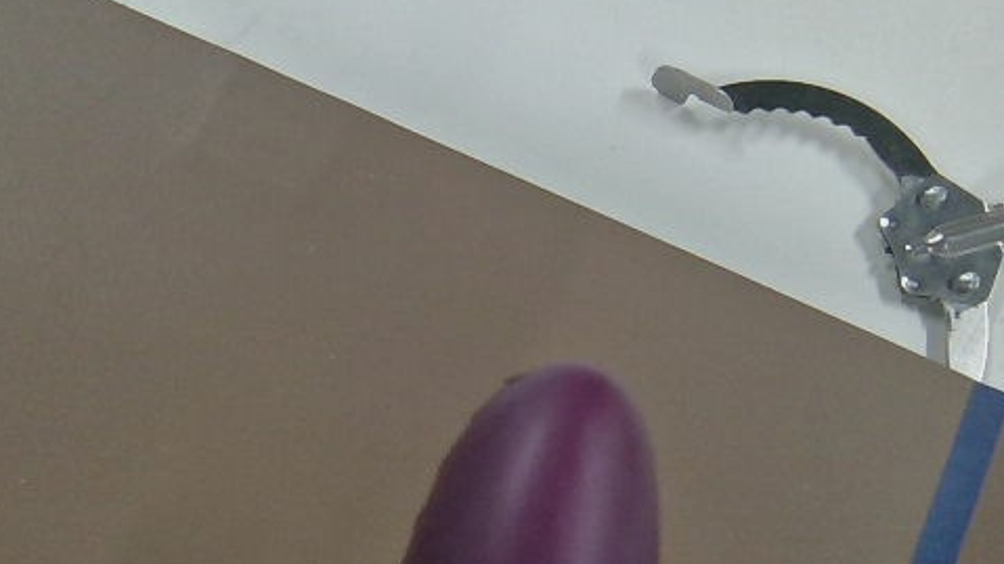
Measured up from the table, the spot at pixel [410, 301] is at 0 cm.
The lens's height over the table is 25 cm.
